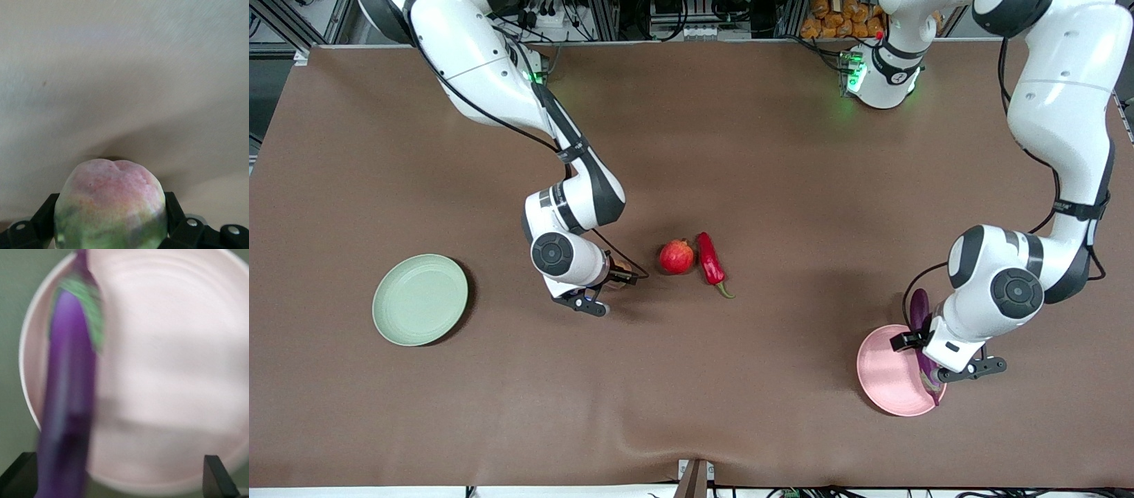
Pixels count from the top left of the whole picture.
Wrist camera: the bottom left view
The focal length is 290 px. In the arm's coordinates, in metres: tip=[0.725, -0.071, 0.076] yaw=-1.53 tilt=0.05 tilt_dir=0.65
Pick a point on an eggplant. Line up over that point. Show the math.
Eggplant: pixel (68, 412)
Going straight down, the gripper lands at: (129, 434)
Gap right in the image ≈ -0.036 m
Gap up in the image ≈ 0.029 m
Image right, in the arm's axes = (cos(yaw), sin(yaw)) = (cos(-1.53), sin(-1.53)) = (0.041, -0.999)
Image up, in the arm's axes = (-sin(yaw), cos(yaw)) = (0.999, 0.041)
Move = gap right * image right + gap up * image up = -0.036 * (0.041, -0.999) + 0.029 * (0.999, 0.041) = (0.027, 0.037) m
Goal = tip + move = (0.725, -0.071) + (0.027, 0.037) = (0.752, -0.034) m
Distance to move = sqrt(0.027^2 + 0.037^2) = 0.046 m
Lined up to begin with (within 0.02 m)? 0.046 >= 0.02, so no
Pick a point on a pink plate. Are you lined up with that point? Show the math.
Pink plate: pixel (196, 368)
Going straight down, the gripper lands at: (129, 434)
Gap right in the image ≈ 0.056 m
Gap up in the image ≈ 0.054 m
Image right, in the arm's axes = (cos(yaw), sin(yaw)) = (cos(-1.53), sin(-1.53)) = (0.041, -0.999)
Image up, in the arm's axes = (-sin(yaw), cos(yaw)) = (0.999, 0.041)
Move = gap right * image right + gap up * image up = 0.056 * (0.041, -0.999) + 0.054 * (0.999, 0.041) = (0.056, -0.054) m
Goal = tip + move = (0.725, -0.071) + (0.056, -0.054) = (0.781, -0.125) m
Distance to move = sqrt(0.056^2 + (-0.054)^2) = 0.078 m
Lined up (within 0.02 m)? 0.078 >= 0.02, so no
